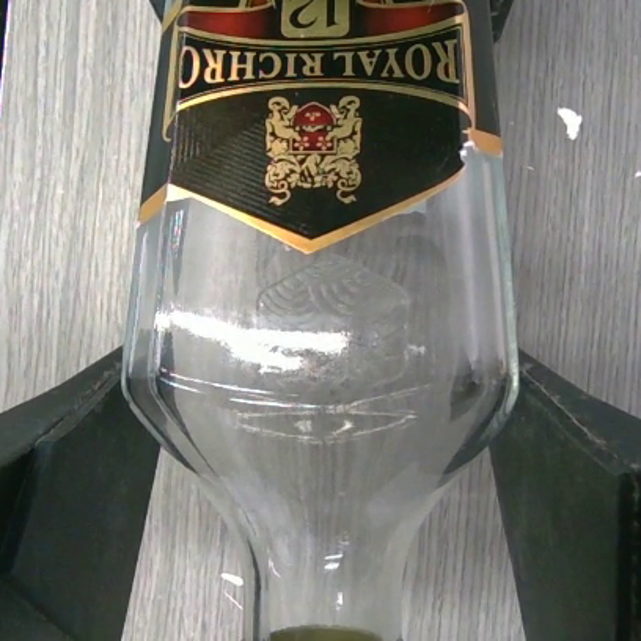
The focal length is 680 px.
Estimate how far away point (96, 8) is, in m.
0.228
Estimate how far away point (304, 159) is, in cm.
11.2
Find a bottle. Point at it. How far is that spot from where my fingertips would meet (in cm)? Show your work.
Where the fingertips would meet: at (322, 355), depth ≈ 14.9 cm
Bottle: at (322, 319), depth ≈ 10.7 cm
Ahead = object depth − fingertip depth = 10.7 − 14.9 = -4.2 cm
Right of the fingertips ≈ 0.1 cm
Down from the fingertips ≈ -1.1 cm
Total distance = √(ahead² + right² + down²) = √((-4.2)² + 0.1² + (-1.1)²) = 4.3 cm
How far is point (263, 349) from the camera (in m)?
0.106
